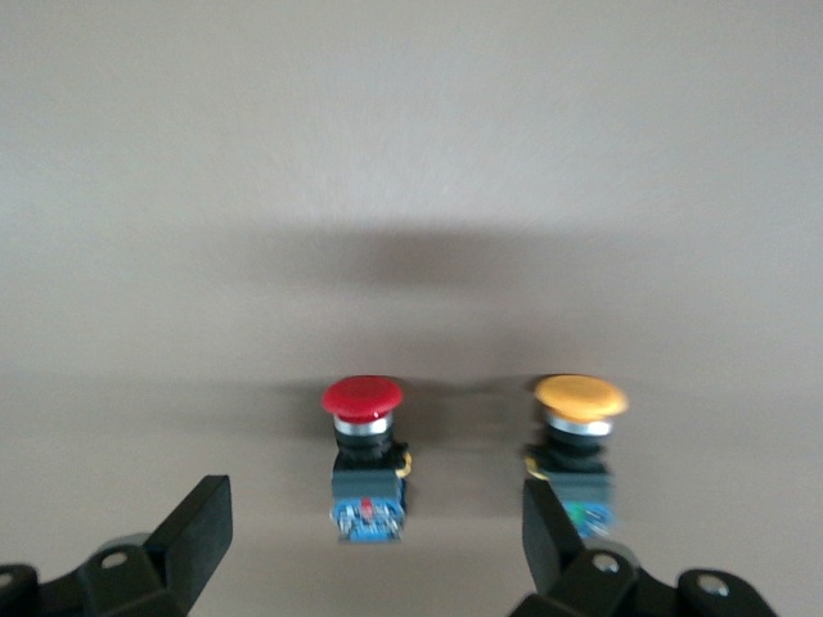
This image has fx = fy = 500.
Question: Estimate the actual length of the red-capped button located at (x=361, y=397).
Answer: 4.0 cm

Question: The red-capped button located at (x=361, y=397) is how far from the camera?
Answer: 24.4 cm

Question: How much is the distance from the red-capped button located at (x=361, y=397) to the yellow-orange-capped button located at (x=581, y=400)?
Answer: 10.6 cm

Question: camera to the yellow-orange-capped button located at (x=581, y=400) distance pls
Answer: 23.8 cm

